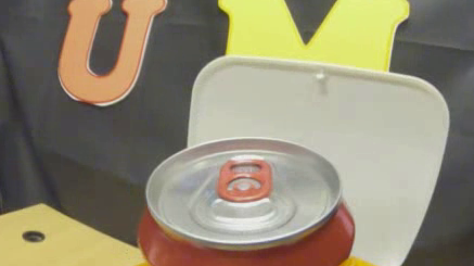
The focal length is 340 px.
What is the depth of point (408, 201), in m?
0.233
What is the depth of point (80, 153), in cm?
76.5
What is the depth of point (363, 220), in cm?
24.7
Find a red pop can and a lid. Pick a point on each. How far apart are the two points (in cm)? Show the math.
Red pop can: at (244, 236), depth ≈ 7.9 cm
Lid: at (239, 192), depth ≈ 9.4 cm
Gap in the image plane ≈ 0.9 cm
Depth gap = 9.4 - 7.9 = 1.5 cm
Straight-line distance = √(gap in the image plane² + depth gap²) = √(0.9² + 1.5²) = 1.7 cm
